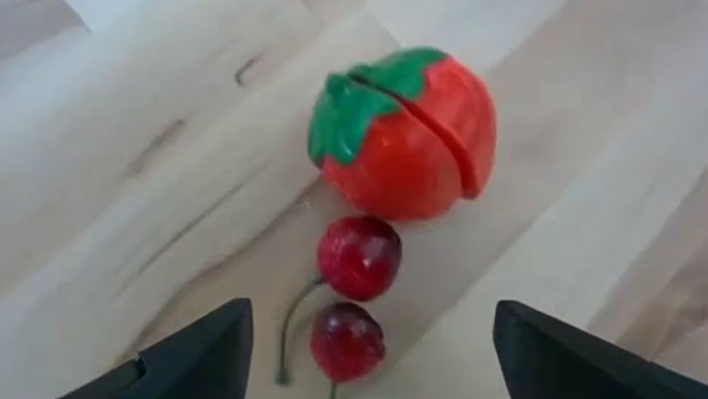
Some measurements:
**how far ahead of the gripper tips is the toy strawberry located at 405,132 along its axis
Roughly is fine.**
1 centimeter.

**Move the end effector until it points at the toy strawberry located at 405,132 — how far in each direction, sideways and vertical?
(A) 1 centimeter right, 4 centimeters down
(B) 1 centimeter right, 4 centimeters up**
(B) 1 centimeter right, 4 centimeters up

